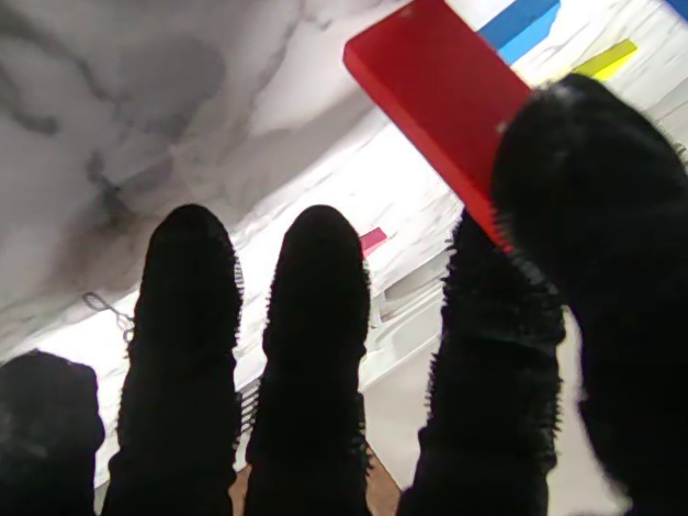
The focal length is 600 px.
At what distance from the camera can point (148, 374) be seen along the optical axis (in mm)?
108

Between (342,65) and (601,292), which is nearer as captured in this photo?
(601,292)

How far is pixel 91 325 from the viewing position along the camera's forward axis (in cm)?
14.1

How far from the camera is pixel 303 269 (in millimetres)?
131

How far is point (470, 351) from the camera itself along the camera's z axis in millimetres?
133

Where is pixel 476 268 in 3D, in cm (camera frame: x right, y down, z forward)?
(2.8, 0.2, 13.2)

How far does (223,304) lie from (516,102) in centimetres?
6.5

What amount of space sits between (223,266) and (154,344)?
0.019 m

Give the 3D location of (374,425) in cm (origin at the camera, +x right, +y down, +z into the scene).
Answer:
(2.9, 17.0, 63.2)

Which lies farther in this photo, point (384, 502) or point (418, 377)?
point (418, 377)

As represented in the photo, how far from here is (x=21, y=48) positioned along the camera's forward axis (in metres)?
0.056

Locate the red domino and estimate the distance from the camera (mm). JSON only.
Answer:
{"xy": [442, 88], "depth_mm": 104}

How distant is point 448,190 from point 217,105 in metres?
0.259

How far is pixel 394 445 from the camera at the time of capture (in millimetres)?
627

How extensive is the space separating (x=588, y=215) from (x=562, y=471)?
2.118 ft

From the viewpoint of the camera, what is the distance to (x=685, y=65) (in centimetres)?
59.4

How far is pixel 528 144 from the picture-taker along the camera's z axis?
0.248 ft
